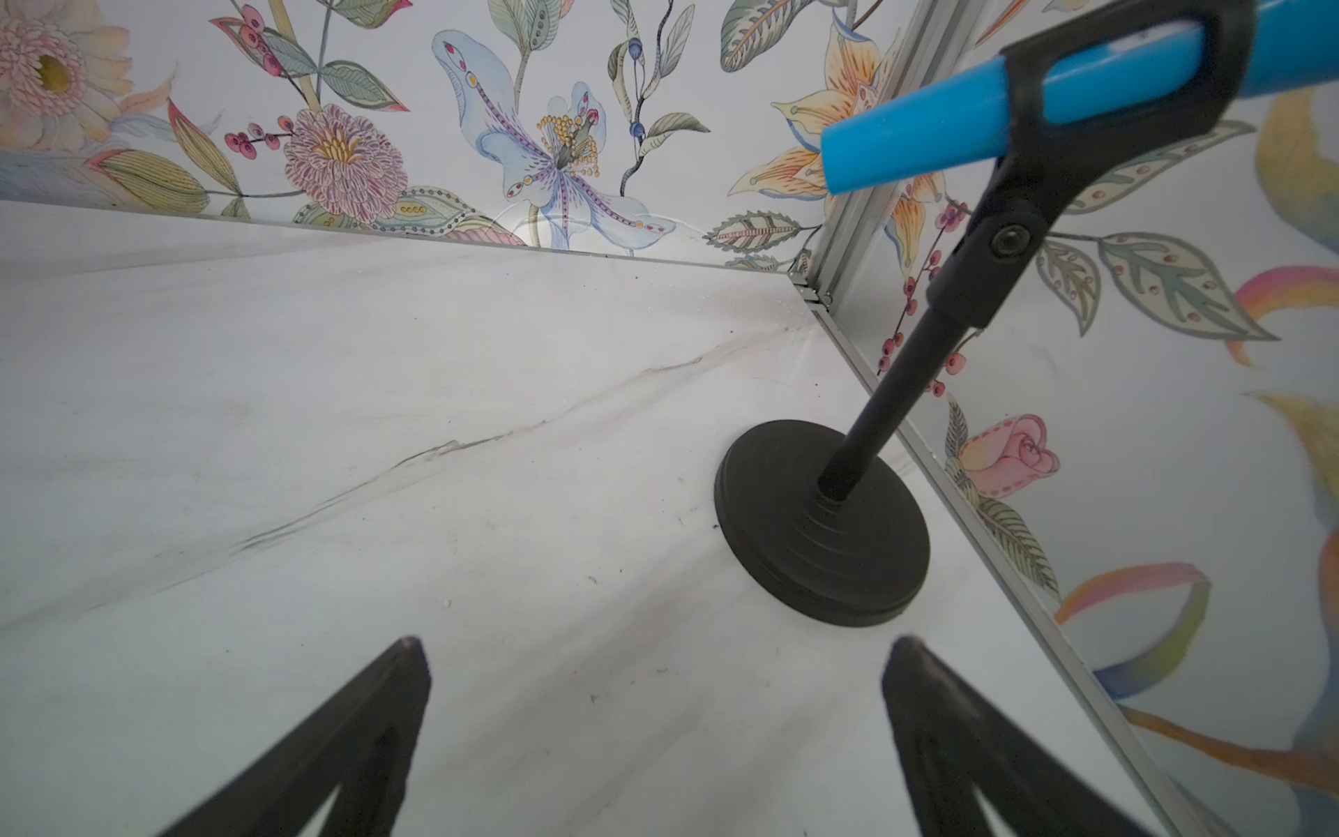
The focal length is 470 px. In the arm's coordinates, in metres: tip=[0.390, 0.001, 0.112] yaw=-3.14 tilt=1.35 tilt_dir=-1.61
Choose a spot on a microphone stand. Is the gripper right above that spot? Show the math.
Microphone stand: pixel (820, 518)
Spot straight below the gripper: (604, 803)
Offset right in the image ≈ 0.100 m
Offset up in the image ≈ 0.110 m
Image right, in the arm's axes = (cos(yaw), sin(yaw)) = (cos(-3.14), sin(-3.14)) = (-1.000, -0.002)
Image up, in the arm's axes = (-sin(yaw), cos(yaw)) = (0.002, -1.000)
Move = offset right × image right + offset up × image up = 0.100 × (-1.000, -0.002) + 0.110 × (0.002, -1.000) = (-0.100, -0.110) m
Goal = tip + move = (0.390, 0.001) + (-0.100, -0.110) = (0.290, -0.109) m
Distance to move = √((-0.100)² + (-0.110)²) = 0.149 m
Lined up (within 0.02 m)? 0.149 ≥ 0.02, so no
